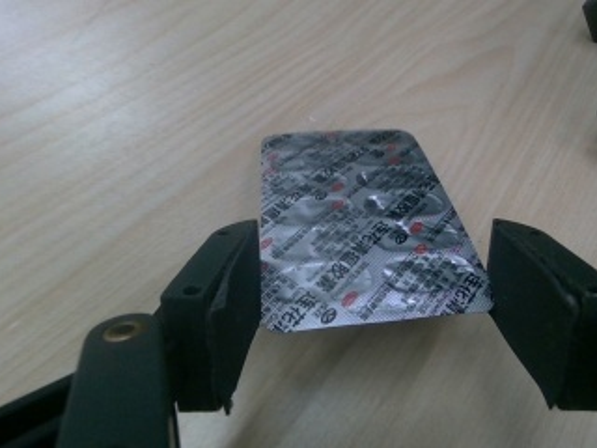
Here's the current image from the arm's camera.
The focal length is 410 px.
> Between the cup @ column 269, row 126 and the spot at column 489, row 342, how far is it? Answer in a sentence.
I can't see the cup here.
